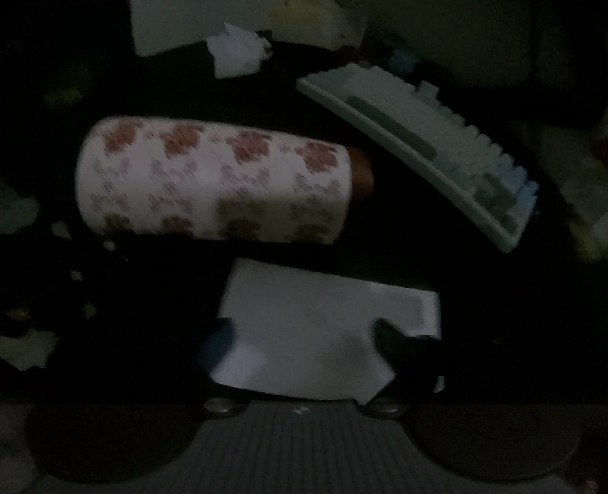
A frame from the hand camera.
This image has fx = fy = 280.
Depth of pixel 498,214 from the viewer? Measure in mm. Roughly is fine. 225 mm.
Is pixel 84,172 at a shallower depth than pixel 510,219? yes
I want to know how far pixel 352,337 is from the camera. Measure in mm. Roughly is fine. Close to 172 mm.
Which is further off, pixel 175,65 or pixel 145,230? I'd go with pixel 175,65.
How far away from the viewer does pixel 83,207 sit? Measure in mm. Roughly is fine. That's 130 mm.
